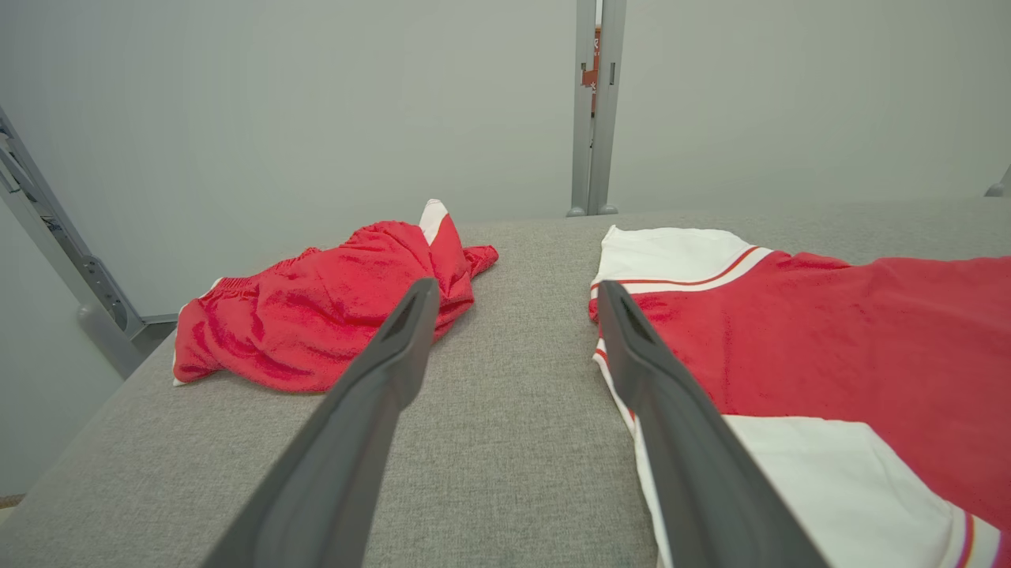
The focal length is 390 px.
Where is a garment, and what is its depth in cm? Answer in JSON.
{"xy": [282, 324], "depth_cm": 26.0}
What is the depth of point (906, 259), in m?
0.298
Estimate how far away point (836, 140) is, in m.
0.735
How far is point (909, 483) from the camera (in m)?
0.166
